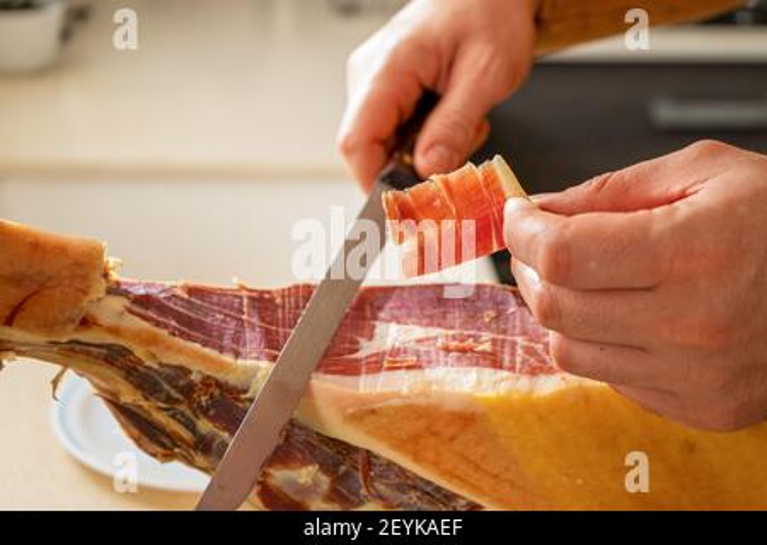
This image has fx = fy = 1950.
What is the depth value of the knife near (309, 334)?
Roughly 100.5 cm

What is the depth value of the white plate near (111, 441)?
Roughly 116.5 cm

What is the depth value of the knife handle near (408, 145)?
Roughly 124.1 cm

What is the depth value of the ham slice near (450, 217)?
Roughly 96.3 cm

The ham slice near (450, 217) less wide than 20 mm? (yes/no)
No

